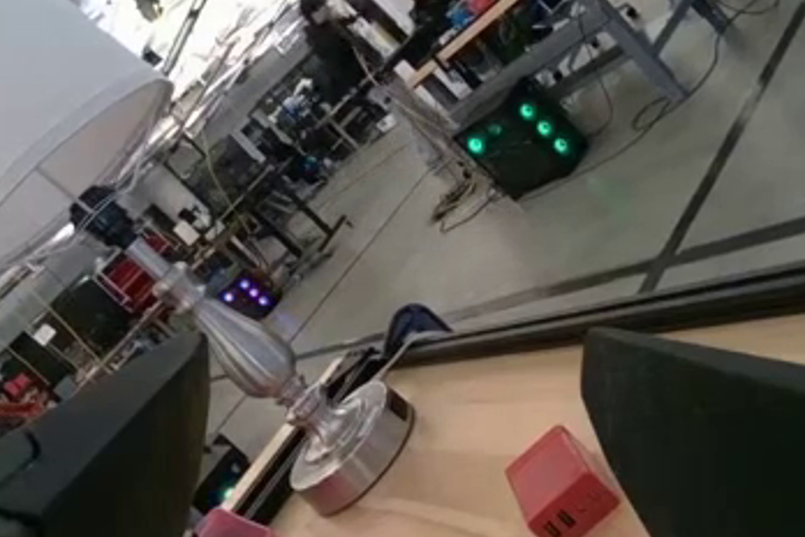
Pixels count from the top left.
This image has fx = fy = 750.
Question: in gripper frame, up/down to the red plug block in cm?
Answer: 21.0 centimetres down relative to the gripper axis.

Question: Camera view: the red plug block left or right of the gripper?
Answer: Pretty sure it's right.

Question: From this vantage point, how far off is the red plug block in cm?
Answer: The red plug block sits about 39.2 centimetres away.

